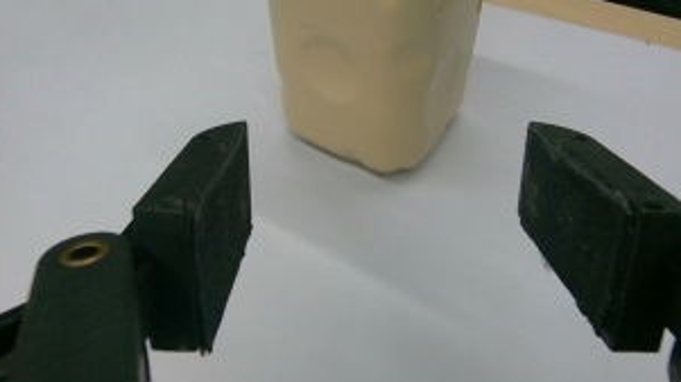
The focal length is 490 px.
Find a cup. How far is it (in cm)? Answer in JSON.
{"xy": [374, 28], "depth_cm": 18.9}
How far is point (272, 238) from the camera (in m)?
0.226
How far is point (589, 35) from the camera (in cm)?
34.6
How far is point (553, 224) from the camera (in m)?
0.090
